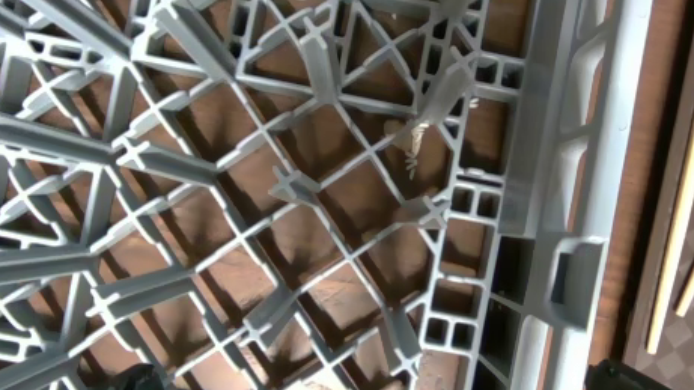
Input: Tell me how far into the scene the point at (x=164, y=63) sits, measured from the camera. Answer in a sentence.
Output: The camera is separated from the point at (x=164, y=63) by 0.26 m.
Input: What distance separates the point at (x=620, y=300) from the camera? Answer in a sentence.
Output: The point at (x=620, y=300) has a depth from the camera of 0.26 m.
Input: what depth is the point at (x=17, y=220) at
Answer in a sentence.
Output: Measured from the camera, the point at (x=17, y=220) is 0.26 m away.
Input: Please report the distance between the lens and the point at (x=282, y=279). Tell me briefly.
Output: The point at (x=282, y=279) is at a depth of 0.26 m.
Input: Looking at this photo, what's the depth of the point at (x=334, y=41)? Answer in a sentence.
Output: The point at (x=334, y=41) appears at a camera distance of 0.26 m.
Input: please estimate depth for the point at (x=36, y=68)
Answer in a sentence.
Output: The distance from the camera to the point at (x=36, y=68) is 0.26 m.
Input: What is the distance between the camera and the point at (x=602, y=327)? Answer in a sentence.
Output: From the look of it, the point at (x=602, y=327) is 0.26 m from the camera.
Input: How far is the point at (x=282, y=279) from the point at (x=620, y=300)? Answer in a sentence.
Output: The segment joining the point at (x=282, y=279) and the point at (x=620, y=300) has a length of 0.18 m.
